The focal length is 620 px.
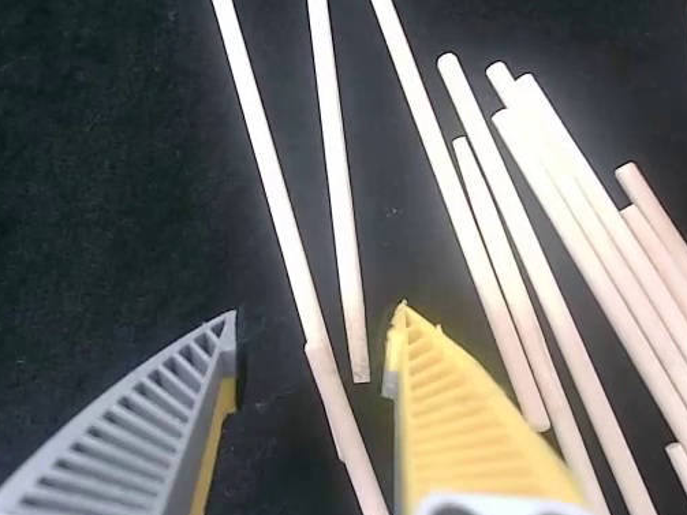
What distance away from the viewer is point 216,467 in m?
0.158

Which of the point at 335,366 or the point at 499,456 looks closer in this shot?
the point at 499,456

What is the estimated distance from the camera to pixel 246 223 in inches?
6.70

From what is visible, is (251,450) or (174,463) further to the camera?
(251,450)

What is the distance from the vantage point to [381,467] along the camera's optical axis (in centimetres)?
15.9

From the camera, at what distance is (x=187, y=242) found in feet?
0.553

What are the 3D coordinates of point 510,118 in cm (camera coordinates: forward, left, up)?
(17.8, -4.7, 3.9)

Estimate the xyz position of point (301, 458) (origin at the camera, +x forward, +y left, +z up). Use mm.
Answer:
(159, 11, -50)

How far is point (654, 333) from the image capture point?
169 millimetres

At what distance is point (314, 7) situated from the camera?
0.184 metres

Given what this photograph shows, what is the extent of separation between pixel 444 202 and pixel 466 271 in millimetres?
20

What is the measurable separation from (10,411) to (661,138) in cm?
19.0

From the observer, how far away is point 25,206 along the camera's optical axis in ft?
0.557

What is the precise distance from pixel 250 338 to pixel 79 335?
0.045m

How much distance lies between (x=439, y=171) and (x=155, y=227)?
8.0 cm

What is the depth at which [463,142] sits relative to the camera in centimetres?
17.6

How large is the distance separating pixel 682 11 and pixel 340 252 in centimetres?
12.2

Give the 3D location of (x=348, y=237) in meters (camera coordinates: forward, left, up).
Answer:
(0.171, -0.001, 0.006)

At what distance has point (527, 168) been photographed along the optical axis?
0.175 m

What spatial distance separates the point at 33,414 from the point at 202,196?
2.83 inches

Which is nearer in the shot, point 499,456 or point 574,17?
point 499,456
